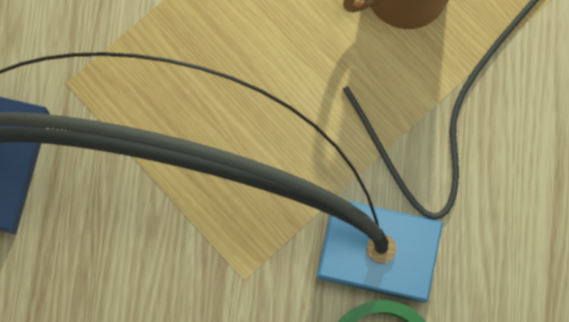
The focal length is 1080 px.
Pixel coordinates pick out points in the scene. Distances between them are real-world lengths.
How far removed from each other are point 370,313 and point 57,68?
380 millimetres

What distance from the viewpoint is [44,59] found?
81.6 cm

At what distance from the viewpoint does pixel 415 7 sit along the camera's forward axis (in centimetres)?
100.2

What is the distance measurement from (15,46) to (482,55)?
0.456 meters

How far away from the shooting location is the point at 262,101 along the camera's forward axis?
41.23 inches

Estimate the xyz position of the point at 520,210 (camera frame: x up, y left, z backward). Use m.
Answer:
(-0.048, -0.225, -1.040)

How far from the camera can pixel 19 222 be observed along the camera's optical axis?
1.010m

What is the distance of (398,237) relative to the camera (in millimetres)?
1000

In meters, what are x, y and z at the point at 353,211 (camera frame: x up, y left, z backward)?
(-0.043, -0.058, -0.925)

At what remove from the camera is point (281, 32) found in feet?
3.481

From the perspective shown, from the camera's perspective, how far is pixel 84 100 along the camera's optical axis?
103.9 centimetres

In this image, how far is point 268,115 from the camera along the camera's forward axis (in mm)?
1045

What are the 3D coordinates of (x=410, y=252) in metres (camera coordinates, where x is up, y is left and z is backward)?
(-0.083, -0.116, -0.998)

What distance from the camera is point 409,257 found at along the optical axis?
997 millimetres
